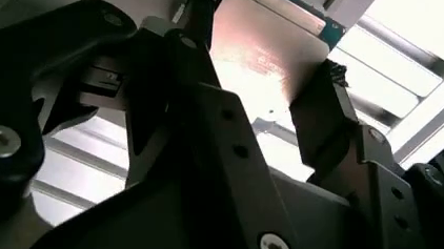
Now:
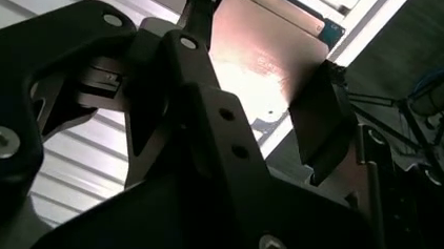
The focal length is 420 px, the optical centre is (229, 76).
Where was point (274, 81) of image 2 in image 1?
moved
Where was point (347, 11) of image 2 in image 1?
[396, 121]
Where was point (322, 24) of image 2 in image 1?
moved
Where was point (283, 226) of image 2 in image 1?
on the gripper
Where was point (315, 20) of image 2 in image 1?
moved
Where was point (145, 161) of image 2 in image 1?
on the gripper
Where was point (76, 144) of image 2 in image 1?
out of view
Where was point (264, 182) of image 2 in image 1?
on the gripper
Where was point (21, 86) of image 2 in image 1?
on the gripper
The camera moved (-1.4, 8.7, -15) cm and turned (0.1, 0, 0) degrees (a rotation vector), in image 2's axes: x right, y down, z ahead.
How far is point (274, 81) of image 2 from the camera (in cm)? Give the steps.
In image 1: it moved, so can't triangulate
Depth by eye ~ 15.0 cm
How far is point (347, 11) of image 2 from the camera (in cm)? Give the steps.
In image 1: (396, 121)
Lens distortion: small
Without the rotation = (396, 121) rotated by (-0.1, 0, 0) degrees = (396, 122)
Parallax in y = 122 - 11 = 111 px
Pixels from centre = 122 - 76 = 46 px
Depth = (focal length * move down - pixels from centre * move ahead) / parallax = (420 * 8.7 - 46 * (-15)) / 111 = (3654 - (-690)) / 111 = 4344 / 111 = 39.1 cm
